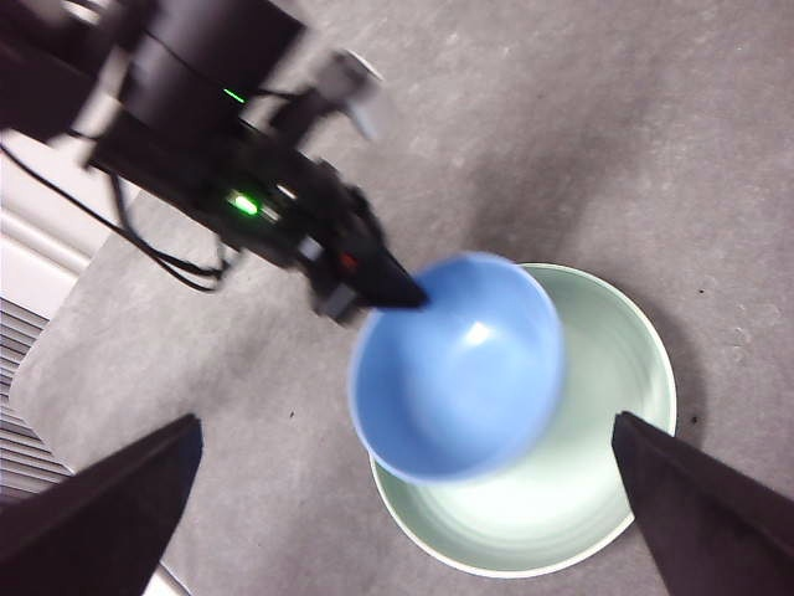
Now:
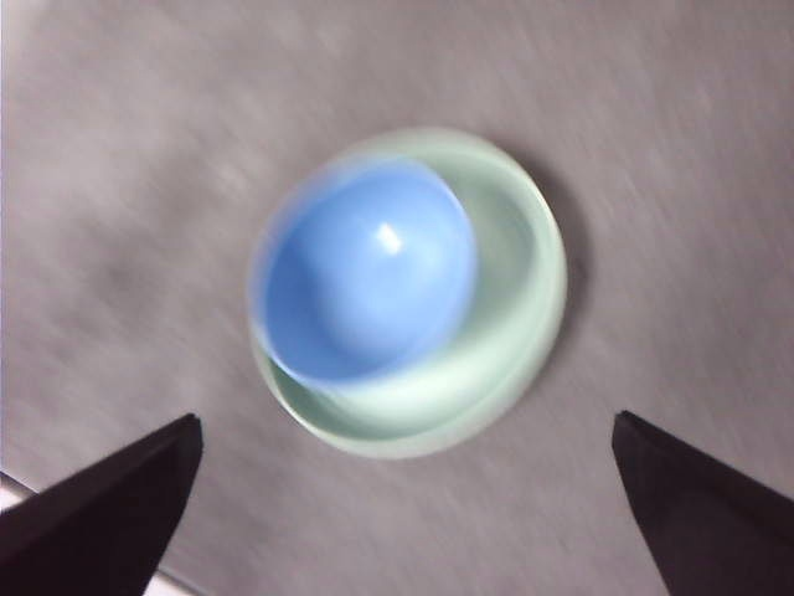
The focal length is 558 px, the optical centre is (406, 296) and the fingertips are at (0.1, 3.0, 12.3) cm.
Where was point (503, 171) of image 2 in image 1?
[615, 296]
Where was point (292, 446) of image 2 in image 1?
[385, 545]
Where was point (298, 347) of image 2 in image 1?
[382, 426]
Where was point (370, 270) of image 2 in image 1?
[459, 360]
